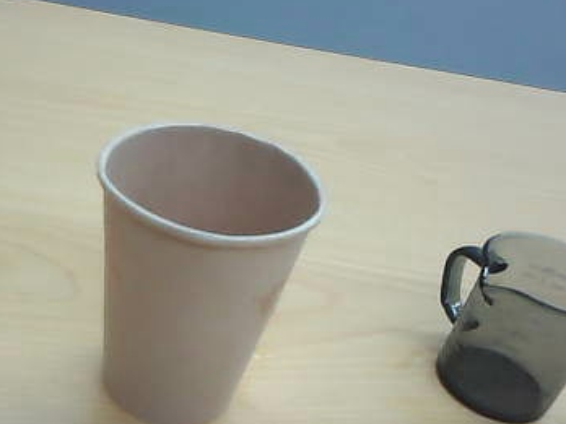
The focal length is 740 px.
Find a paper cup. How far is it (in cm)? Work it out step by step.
Position in the image: (212, 208)
Edges: (209, 128), (216, 417)
Span in the image = √((216 − 209)² + (417 − 128)²) = 289 px
Physical span ≈ 10.6 cm
Distance from the camera = focal length × physical span ÷ span in the image = 740 × 10.6 ÷ 289 = 27.1 cm
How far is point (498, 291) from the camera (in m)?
0.28
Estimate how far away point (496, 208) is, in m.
0.47
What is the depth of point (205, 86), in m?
0.54
